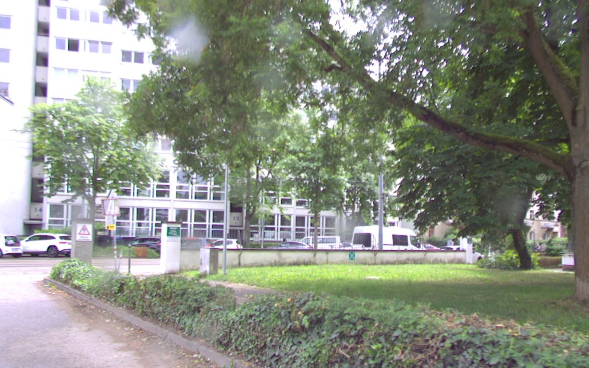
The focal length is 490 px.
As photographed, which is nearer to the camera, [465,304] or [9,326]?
[9,326]

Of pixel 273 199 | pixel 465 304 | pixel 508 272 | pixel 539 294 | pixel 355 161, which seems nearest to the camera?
pixel 465 304

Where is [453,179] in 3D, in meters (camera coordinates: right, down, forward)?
(4.22, -0.13, 12.88)

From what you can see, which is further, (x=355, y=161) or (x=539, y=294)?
(x=355, y=161)

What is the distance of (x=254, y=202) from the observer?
48.1 m

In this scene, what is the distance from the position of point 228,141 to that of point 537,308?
28.9ft

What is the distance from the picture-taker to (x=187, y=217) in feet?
161

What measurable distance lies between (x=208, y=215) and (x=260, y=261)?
3033 cm

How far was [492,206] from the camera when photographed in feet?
41.1

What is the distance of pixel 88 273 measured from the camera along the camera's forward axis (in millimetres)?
12269

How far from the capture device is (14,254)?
31096 mm

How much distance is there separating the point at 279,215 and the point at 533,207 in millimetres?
42427

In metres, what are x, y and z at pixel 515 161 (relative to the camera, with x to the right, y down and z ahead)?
(5.51, -0.54, 12.08)

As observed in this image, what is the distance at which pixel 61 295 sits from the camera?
38.6ft

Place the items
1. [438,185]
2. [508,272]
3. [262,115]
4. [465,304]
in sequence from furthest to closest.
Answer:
[508,272] > [438,185] > [465,304] > [262,115]

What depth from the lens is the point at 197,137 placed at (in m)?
10.5

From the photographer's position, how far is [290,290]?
11963mm

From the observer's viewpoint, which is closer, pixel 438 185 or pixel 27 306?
pixel 27 306

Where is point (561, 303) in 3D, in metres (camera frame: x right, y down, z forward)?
(4.62, 2.01, 8.19)

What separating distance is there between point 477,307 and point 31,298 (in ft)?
32.1

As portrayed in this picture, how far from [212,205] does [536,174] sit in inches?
1564

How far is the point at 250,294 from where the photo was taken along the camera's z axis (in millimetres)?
11221

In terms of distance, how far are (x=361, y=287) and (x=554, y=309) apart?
4.92 metres
